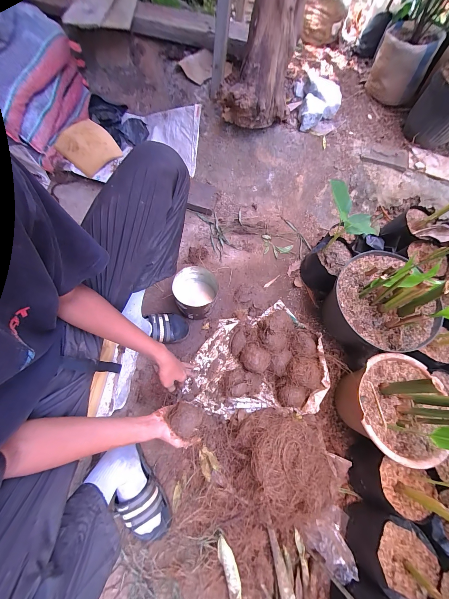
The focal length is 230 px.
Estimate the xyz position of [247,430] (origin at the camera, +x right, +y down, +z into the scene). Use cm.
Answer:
(6.5, 36.7, 64.5)

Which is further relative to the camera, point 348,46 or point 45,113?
point 348,46

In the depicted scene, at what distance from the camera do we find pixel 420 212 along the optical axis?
0.94 meters

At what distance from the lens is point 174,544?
61.9 centimetres

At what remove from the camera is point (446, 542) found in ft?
1.88

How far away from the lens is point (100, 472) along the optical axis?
1.795 feet

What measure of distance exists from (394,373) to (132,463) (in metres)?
0.79

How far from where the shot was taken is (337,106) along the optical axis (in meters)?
0.97

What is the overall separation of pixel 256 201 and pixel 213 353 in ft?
2.34

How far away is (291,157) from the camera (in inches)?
41.35

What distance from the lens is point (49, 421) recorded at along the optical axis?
16.07 inches

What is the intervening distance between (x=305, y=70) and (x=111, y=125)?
3.304 ft

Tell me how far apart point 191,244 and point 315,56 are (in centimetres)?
124.0

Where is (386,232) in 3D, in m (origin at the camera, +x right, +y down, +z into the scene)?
(0.673, -0.277, 0.957)

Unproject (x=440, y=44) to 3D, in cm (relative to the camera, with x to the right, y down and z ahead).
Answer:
(85.2, -100.9, 91.1)

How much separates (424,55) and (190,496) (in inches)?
69.88

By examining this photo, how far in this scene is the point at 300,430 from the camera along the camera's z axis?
0.66 meters

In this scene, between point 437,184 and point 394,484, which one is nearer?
point 394,484

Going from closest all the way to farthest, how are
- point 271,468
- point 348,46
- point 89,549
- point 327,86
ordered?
1. point 89,549
2. point 271,468
3. point 327,86
4. point 348,46

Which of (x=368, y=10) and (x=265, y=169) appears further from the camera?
(x=368, y=10)

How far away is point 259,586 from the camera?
0.59 metres

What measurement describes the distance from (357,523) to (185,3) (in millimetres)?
2097

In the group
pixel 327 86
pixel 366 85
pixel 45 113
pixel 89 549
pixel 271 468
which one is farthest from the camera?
pixel 366 85
